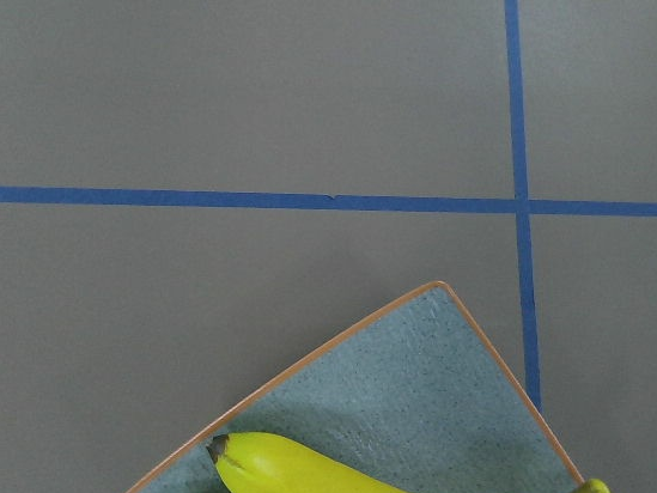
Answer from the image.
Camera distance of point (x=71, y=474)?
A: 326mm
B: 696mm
A
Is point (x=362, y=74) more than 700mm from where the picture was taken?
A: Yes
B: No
B
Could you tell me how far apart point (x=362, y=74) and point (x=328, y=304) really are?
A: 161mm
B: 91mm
A
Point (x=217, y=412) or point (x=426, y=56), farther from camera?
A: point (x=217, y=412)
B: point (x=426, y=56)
B
